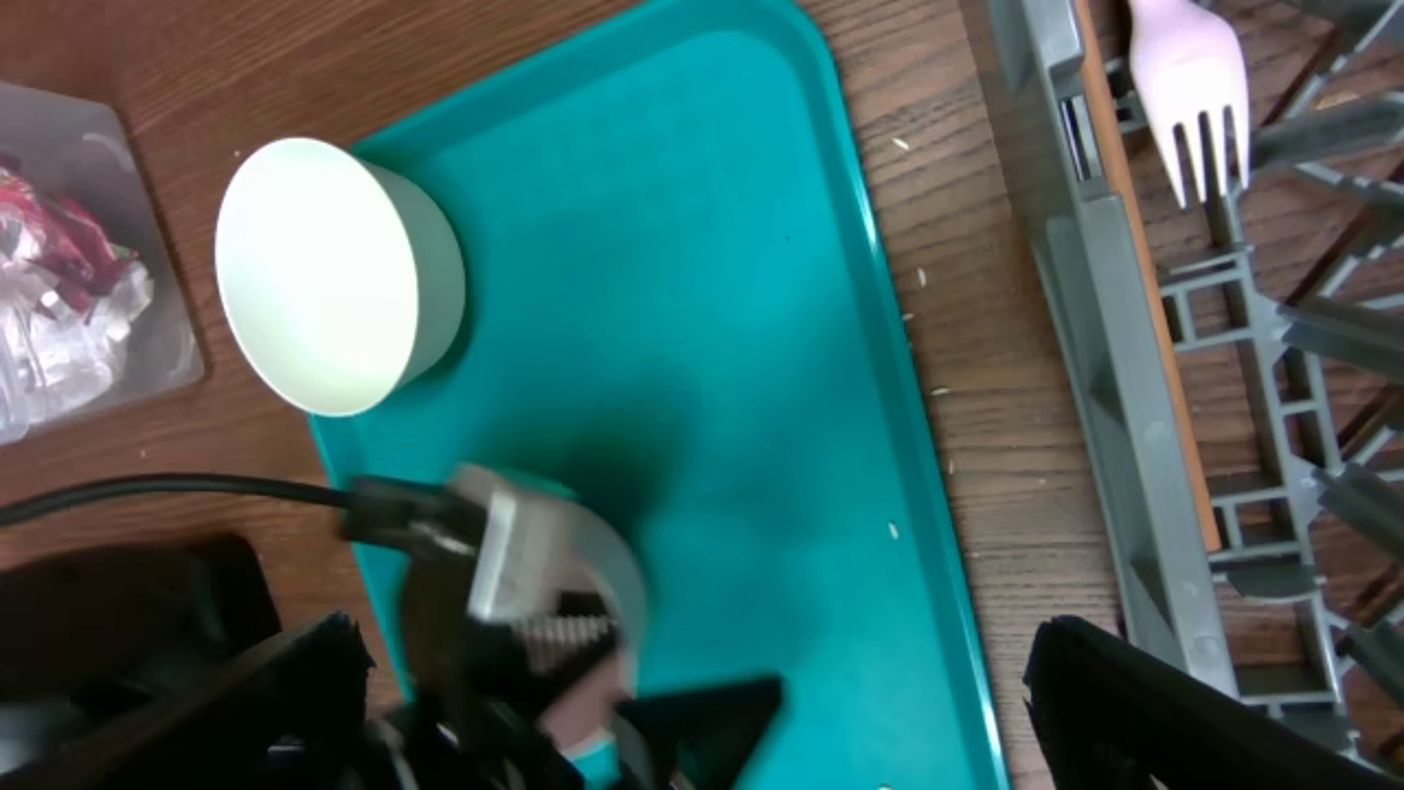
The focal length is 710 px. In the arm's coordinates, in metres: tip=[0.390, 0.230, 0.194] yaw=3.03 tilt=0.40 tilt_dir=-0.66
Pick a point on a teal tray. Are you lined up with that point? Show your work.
Teal tray: at (674, 371)
Spot straight below the gripper: (871, 376)
Error right in the picture ≈ -0.083 m
Error up in the picture ≈ -0.004 m
Picture right, in the arm's axes = (cos(yaw), sin(yaw)) = (cos(3.03), sin(3.03)) = (-0.994, 0.111)
Picture up, in the arm's axes = (-sin(yaw), cos(yaw)) = (-0.111, -0.994)
Move = error right × picture right + error up × picture up = -0.083 × (-0.994, 0.111) + (-0.004) × (-0.111, -0.994) = (0.083, -0.005) m
New position = tip + move = (0.390, 0.230) + (0.083, -0.005) = (0.473, 0.225) m
Distance to move = √(0.083² + (-0.005)²) = 0.083 m
Lined up (within 0.02 m)? 0.083 ≥ 0.02, so no
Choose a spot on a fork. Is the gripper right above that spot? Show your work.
Fork: at (1187, 53)
Spot straight below the gripper: (871, 376)
Error right in the picture ≈ 0.083 m
Error up in the picture ≈ 0.102 m
Picture right, in the arm's axes = (cos(yaw), sin(yaw)) = (cos(3.03), sin(3.03)) = (-0.994, 0.111)
Picture up, in the arm's axes = (-sin(yaw), cos(yaw)) = (-0.111, -0.994)
Move = error right × picture right + error up × picture up = 0.083 × (-0.994, 0.111) + 0.102 × (-0.111, -0.994) = (-0.094, -0.092) m
New position = tip + move = (0.390, 0.230) + (-0.094, -0.092) = (0.296, 0.138) m
Distance to move = √((-0.094)² + (-0.092)²) = 0.132 m
Lined up (within 0.02 m)? 0.132 ≥ 0.02, so no
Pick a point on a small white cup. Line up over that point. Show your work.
Small white cup: at (338, 260)
Spot straight below the gripper: (871, 376)
Error right in the picture ≈ -0.257 m
Error up in the picture ≈ 0.041 m
Picture right, in the arm's axes = (cos(yaw), sin(yaw)) = (cos(3.03), sin(3.03)) = (-0.994, 0.111)
Picture up, in the arm's axes = (-sin(yaw), cos(yaw)) = (-0.111, -0.994)
Move = error right × picture right + error up × picture up = -0.257 × (-0.994, 0.111) + 0.041 × (-0.111, -0.994) = (0.251, -0.069) m
New position = tip + move = (0.390, 0.230) + (0.251, -0.069) = (0.641, 0.161) m
Distance to move = √(0.251² + (-0.069)²) = 0.260 m
Lined up before the move (within 0.02 m)? 0.260 ≥ 0.02, so no
